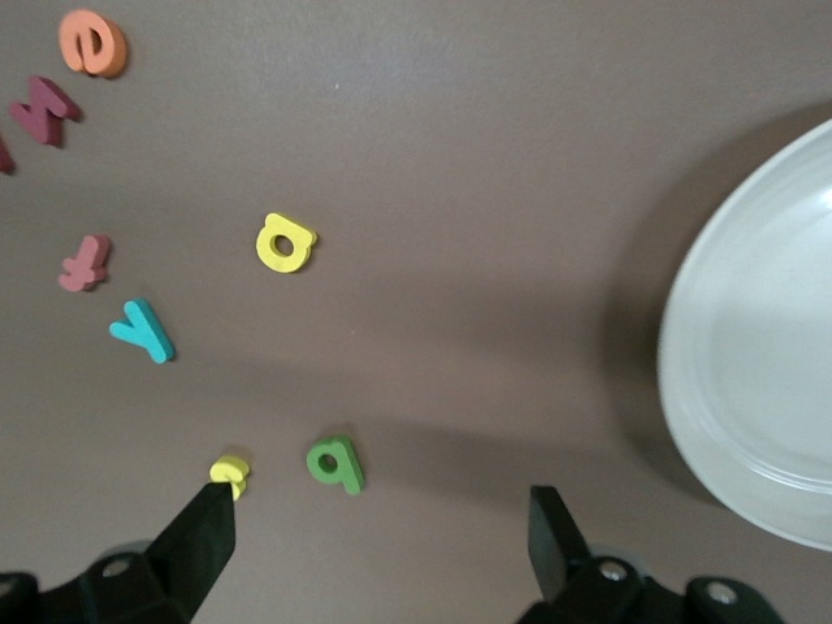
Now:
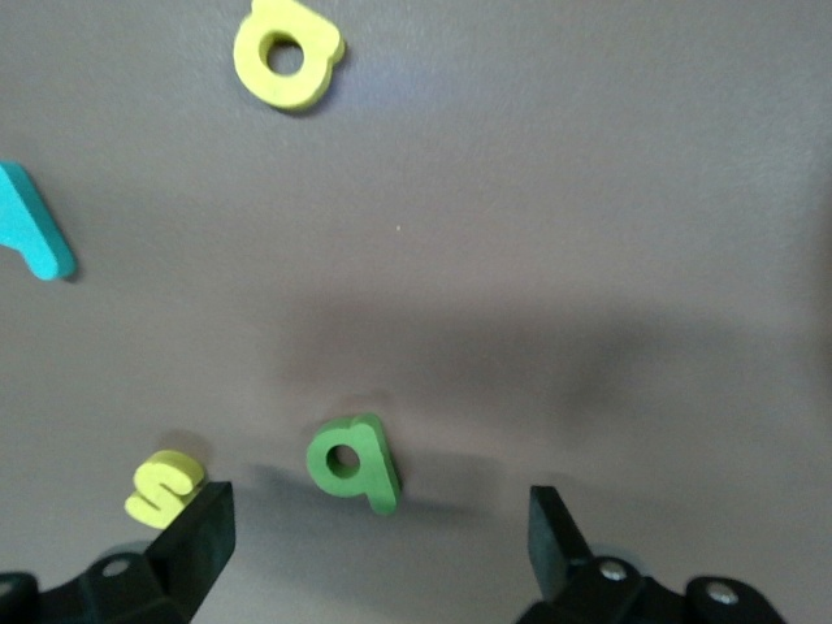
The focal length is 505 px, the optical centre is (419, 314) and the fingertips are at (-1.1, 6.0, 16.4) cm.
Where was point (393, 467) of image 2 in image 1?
[358, 466]
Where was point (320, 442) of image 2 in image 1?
[314, 452]
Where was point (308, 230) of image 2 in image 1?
[301, 333]
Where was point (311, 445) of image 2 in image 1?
[308, 454]
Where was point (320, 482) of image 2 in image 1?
[314, 475]
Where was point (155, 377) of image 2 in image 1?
[219, 414]
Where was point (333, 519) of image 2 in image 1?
[324, 496]
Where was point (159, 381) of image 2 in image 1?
[222, 416]
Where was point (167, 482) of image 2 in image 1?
[228, 474]
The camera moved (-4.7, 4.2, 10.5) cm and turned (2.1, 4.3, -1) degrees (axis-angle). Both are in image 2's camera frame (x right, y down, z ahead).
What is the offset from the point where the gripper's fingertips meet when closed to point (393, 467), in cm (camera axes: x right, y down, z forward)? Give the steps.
Same point in image 1: (358, 466)
Lens distortion: small
Without the rotation = (358, 466) rotated by (-2.1, -4.3, 1) degrees = (315, 487)
Disparity in x = 315 - 393 = -78 px
Pixels from centre = 315 - 419 = -104 px
Depth = (focal length * move right - pixels from centre * move ahead) / disparity = (505 * (-4.7) - (-104) * 10.5) / (-78) = (-2373.5 - (-1092)) / (-78) = -1281.5 / (-78) = 16.4 cm
Right of the camera = (x - centre x) * depth / focal length = (393 - 419) * 16.4 / 505 = -0.8 cm
Down from the camera = (y - centre y) * depth / focal length = (467 - 314) * 16.4 / 505 = 5.0 cm
Offset = (right, down, depth) - fingertips = (-0.8, 5.0, 16.4) - (-1.1, 6.0, 16.4) = (0.3, -1.0, 0.0) cm
Is that point where the fingertips would close? yes
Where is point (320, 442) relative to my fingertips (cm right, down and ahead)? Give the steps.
Same point in image 1: (314, 452)
Lens distortion: small
Without the rotation = (314, 452) rotated by (-2.1, -4.3, 1) degrees = (270, 473)
Disparity in x = 270 - 320 = -50 px
Pixels from centre = 270 - 419 = -149 px
Depth = (focal length * move right - pixels from centre * move ahead) / disparity = (505 * (-4.7) - (-149) * 10.5) / (-50) = (-2373.5 - (-1564.5)) / (-50) = -809 / (-50) = 16.2 cm
Right of the camera = (x - centre x) * depth / focal length = (320 - 419) * 16.2 / 505 = -3.2 cm
Down from the camera = (y - centre y) * depth / focal length = (442 - 314) * 16.2 / 505 = 4.1 cm
Offset = (right, down, depth) - fingertips = (-3.2, 4.1, 16.2) - (-1.1, 6.0, 16.4) = (-2.1, -1.9, -0.2) cm
Is that point where the fingertips would close? no
